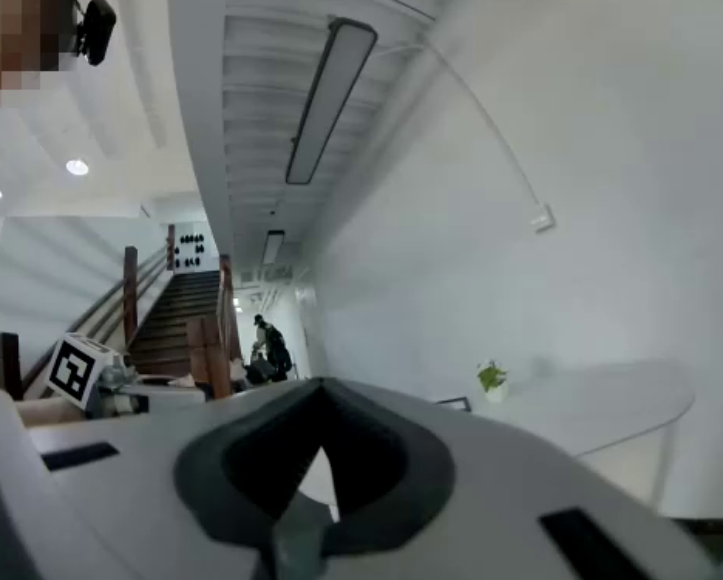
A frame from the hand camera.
<question>Depth reading at the spot at pixel (413, 243), in meters? Round it.</question>
<answer>1.5 m</answer>
<question>how far is the spot at pixel (397, 129) from the spot at pixel (149, 232) in real life
Report lengths in meters. Round it.</question>
<answer>4.8 m</answer>
<question>Give me the range from the camera to the spot at pixel (308, 316). Report lengths in meters. Round it.</question>
<answer>4.0 m</answer>
<question>Depth estimate for the spot at pixel (346, 147), please. Report lengths in meters. Round it.</question>
<answer>1.9 m</answer>
<question>distance camera the spot at pixel (397, 129)
Report lengths in meters. Round it.</question>
<answer>1.4 m</answer>
